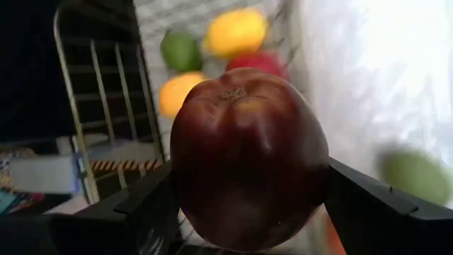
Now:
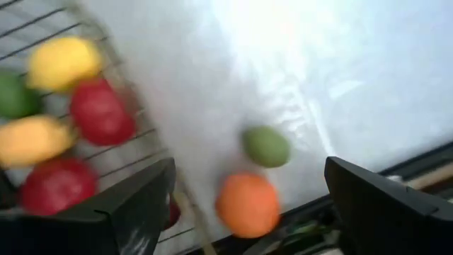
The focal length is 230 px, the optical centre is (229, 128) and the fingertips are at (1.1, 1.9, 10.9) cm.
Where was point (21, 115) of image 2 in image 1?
[186, 70]
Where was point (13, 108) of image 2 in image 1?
[183, 64]
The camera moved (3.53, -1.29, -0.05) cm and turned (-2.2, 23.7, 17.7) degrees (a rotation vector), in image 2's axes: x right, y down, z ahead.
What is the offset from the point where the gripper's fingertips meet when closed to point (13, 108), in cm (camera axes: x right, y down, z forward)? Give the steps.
Same point in image 1: (183, 64)
Lens distortion: too large to triangulate
Depth ≈ 22.1 cm
Right of the camera ≈ -21.1 cm
Down from the camera ≈ -1.9 cm
From the fingertips = (right, down, depth) − fingertips = (-21.1, -1.9, 22.1) − (1.1, 1.9, 10.9) = (-22.2, -3.8, 11.2) cm
Between the fingers? no
